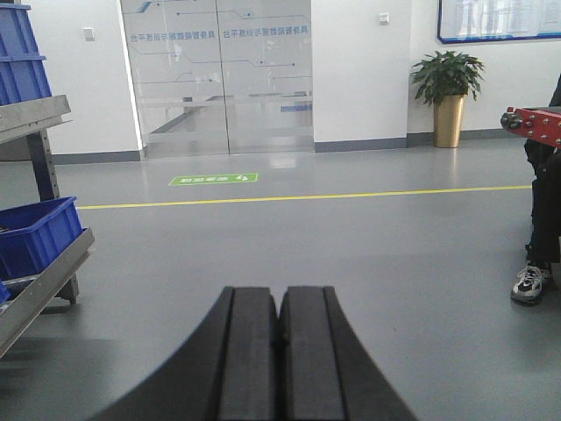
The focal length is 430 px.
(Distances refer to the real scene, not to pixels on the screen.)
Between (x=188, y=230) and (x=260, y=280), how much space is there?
76.8 cm

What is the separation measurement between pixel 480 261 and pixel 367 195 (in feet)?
3.466

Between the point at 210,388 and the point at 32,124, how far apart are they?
161.5 cm

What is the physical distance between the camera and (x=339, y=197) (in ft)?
9.818

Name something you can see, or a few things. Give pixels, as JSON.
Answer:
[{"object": "glass doors", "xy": [219, 74]}]

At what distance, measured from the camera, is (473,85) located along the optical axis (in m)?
4.052

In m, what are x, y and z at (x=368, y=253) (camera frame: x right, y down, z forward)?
(0.488, 0.314, 2.164)

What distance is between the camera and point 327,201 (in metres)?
2.928

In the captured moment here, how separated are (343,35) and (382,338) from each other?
3.156 m

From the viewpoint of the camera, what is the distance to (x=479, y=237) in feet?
7.502

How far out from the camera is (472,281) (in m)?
1.879

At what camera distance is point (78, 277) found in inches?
82.95

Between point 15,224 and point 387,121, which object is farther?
point 387,121

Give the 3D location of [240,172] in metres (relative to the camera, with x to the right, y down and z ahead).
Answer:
(-0.263, -0.162, 3.775)

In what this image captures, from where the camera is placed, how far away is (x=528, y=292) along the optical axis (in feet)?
5.667

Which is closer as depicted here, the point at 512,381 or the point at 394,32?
the point at 512,381

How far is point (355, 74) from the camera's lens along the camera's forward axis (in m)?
4.109
